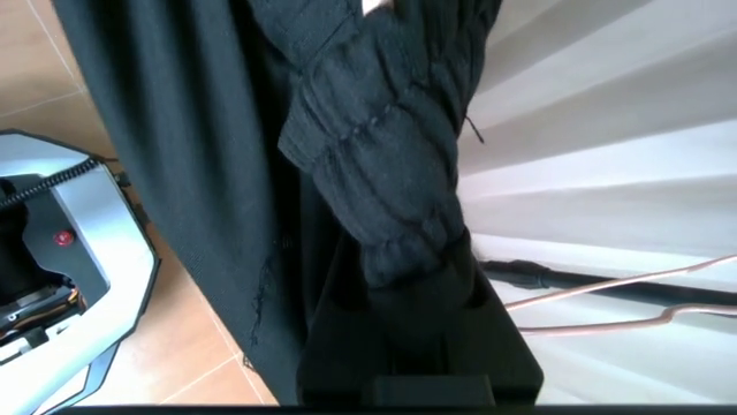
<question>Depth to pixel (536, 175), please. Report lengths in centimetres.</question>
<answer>about 87.4 centimetres</answer>
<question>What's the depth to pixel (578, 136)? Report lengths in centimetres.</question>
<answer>about 72.3 centimetres</answer>
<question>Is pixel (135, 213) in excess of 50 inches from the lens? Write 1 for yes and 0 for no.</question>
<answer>0</answer>
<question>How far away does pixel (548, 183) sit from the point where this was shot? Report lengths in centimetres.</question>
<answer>about 85.6 centimetres</answer>
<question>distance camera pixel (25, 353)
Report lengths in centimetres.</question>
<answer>about 71.9 centimetres</answer>
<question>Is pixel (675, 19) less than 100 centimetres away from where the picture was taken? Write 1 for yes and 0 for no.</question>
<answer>1</answer>
